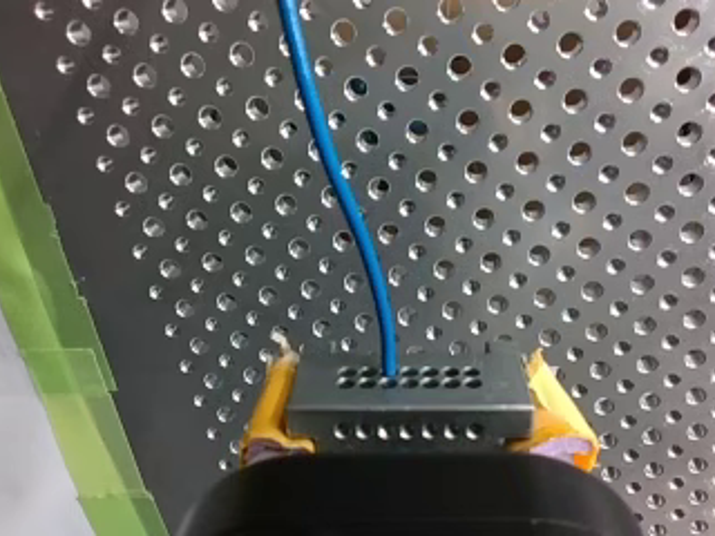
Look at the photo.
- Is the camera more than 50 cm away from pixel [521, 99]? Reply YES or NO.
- NO
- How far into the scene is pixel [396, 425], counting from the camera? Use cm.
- approx. 11.2 cm
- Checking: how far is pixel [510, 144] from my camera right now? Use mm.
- approx. 261 mm
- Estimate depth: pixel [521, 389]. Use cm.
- approx. 11.4 cm
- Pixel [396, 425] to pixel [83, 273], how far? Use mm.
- approx. 240 mm
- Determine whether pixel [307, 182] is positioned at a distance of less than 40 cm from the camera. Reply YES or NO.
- YES
